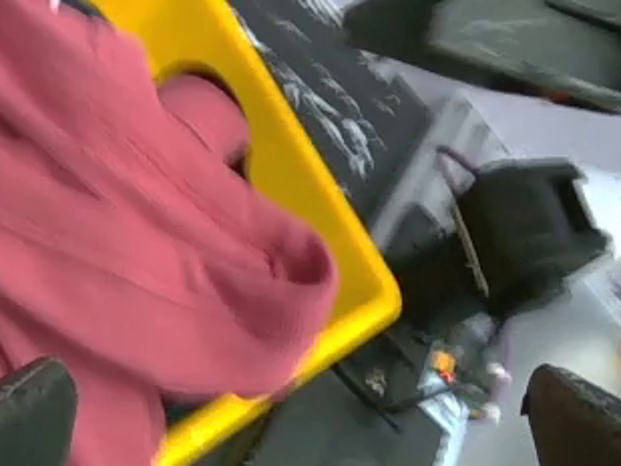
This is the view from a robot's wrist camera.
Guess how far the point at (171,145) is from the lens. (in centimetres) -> 25.3 centimetres
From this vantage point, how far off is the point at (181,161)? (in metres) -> 0.256 metres
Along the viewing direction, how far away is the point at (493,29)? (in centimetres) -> 23.5 centimetres
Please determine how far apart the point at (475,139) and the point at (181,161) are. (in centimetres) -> 55.5 centimetres
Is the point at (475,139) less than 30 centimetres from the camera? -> No
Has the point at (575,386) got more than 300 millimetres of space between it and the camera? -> No
